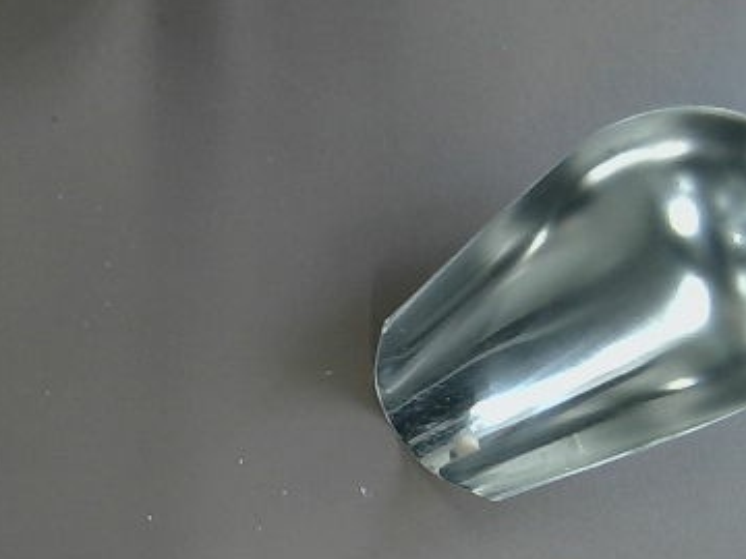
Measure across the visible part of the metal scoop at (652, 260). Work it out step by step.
Real size ≈ 10.2 cm
Edge pixels: (603, 131), (714, 423)
Size in the image = √((714 - 603)² + (423 - 131)²) = 312 px
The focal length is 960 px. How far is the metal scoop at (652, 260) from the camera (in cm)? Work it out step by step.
Distance = focal length · real size / size in the image = 960 · 10.2 / 312 = 31.4 cm
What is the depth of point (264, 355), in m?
0.337
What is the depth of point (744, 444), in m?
0.334
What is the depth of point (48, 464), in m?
0.337
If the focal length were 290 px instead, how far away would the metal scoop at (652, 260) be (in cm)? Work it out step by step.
Distance = focal length · real size / size in the image = 290 · 10.2 / 312 = 9.5 cm
